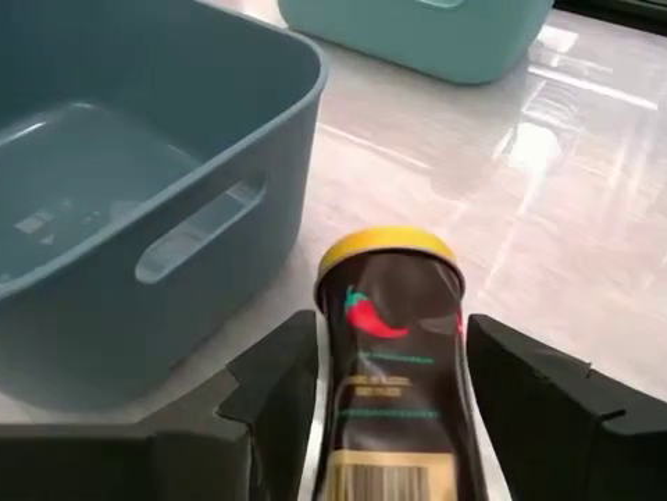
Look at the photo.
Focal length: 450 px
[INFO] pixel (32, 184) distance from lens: 22.1 cm
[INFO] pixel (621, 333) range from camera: 16.9 cm
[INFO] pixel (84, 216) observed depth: 20.7 cm
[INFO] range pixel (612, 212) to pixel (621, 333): 7.2 cm
